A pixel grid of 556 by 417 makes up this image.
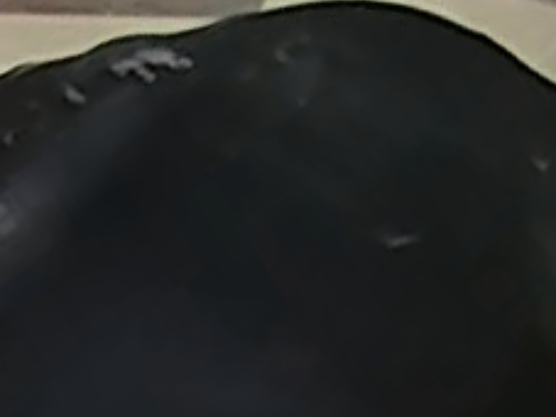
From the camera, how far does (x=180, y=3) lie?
1.068m

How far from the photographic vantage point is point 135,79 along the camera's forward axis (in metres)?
0.279

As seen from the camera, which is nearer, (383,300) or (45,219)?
(383,300)

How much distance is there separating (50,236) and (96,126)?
0.071ft

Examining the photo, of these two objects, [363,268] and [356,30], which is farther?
[356,30]

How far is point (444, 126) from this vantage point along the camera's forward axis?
251mm

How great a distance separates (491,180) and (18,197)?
8.5 cm

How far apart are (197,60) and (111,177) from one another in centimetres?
3.0

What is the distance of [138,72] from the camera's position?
0.923ft

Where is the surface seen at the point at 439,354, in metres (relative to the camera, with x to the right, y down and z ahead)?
(0.025, 0.023, 0.230)

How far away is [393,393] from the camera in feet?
0.759

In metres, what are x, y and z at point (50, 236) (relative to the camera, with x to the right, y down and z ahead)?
(-0.039, 0.005, 0.263)

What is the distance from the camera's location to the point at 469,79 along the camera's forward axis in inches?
10.41

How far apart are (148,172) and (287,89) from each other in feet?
0.090

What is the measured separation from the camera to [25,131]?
283 millimetres

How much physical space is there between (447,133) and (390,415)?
50 mm

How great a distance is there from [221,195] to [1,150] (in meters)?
0.060

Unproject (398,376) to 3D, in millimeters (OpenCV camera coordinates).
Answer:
(19, 26, 231)

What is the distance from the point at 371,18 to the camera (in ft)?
0.880

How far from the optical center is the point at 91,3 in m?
1.091
